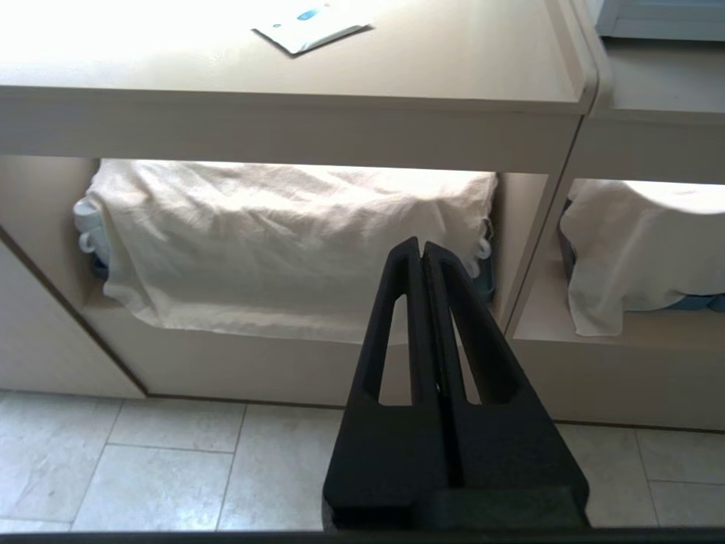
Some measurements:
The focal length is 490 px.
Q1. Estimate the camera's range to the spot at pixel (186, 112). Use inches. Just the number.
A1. 22.3

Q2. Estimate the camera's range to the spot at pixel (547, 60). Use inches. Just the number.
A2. 22.1

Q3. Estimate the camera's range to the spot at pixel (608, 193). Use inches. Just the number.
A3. 32.3

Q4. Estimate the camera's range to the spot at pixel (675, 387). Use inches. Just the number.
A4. 39.2

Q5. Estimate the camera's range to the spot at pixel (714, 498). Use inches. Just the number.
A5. 42.8

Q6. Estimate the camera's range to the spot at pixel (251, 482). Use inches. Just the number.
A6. 45.3

